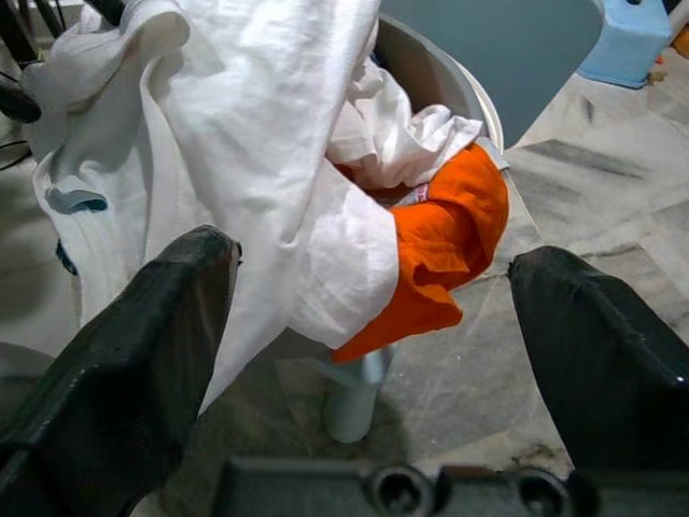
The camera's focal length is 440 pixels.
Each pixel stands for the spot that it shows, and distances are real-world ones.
### So how far is point <608, 427> from point <443, 409>?
79.7 cm.

### Where along the depth axis is point <443, 409>, counting from the camera?
80.8 cm.

### What's the distance to point <259, 317> from the camera position?
25.0 cm.

### Is point <517, 446> less than 40 cm from the camera?
No.

